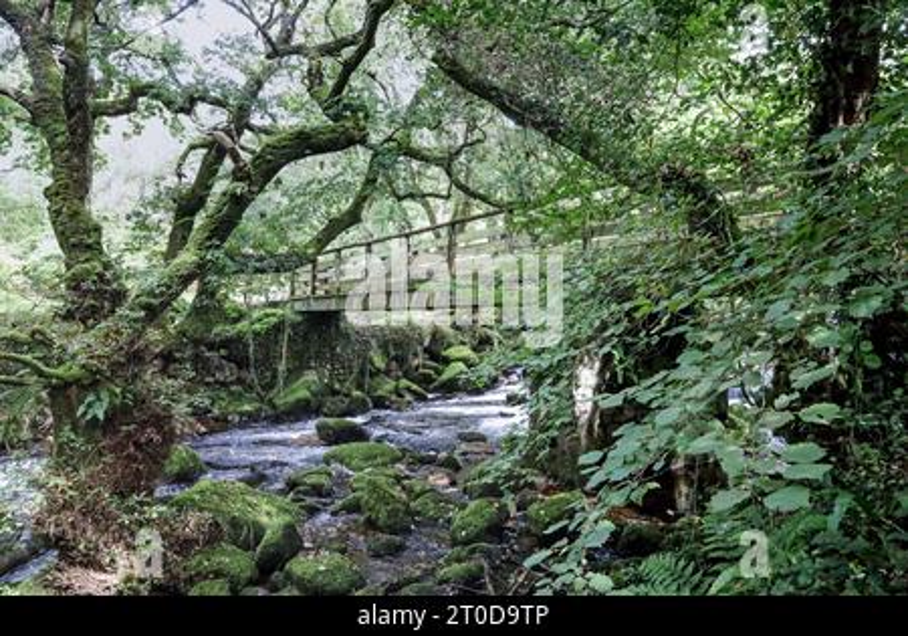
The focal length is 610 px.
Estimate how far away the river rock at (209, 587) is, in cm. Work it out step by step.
Edges: (187, 592), (231, 592)
Physical size ≈ 34.5 cm
Size in pixels = 231 - 187 = 44 px
Depth = focal length · physical size / size in pixels = 610 · 34.5 / 44 = 478.3 cm
